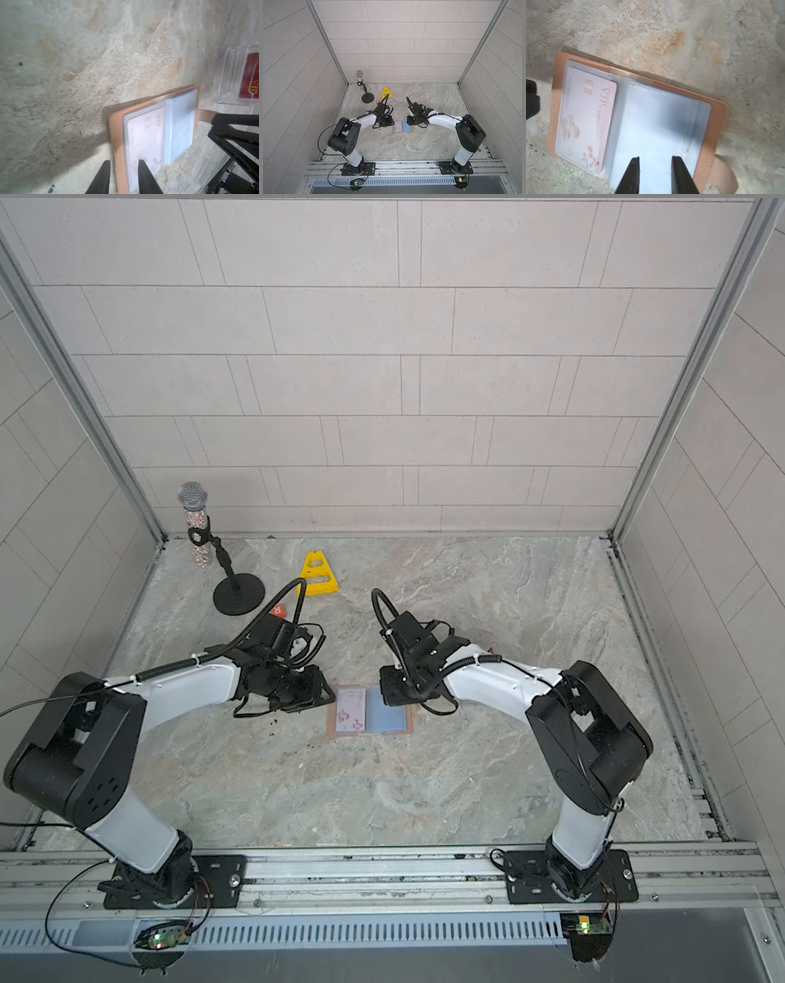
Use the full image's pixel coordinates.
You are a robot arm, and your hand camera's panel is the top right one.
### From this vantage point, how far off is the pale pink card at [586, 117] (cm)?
15.5 cm

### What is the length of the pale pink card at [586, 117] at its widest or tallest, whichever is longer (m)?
0.092 m

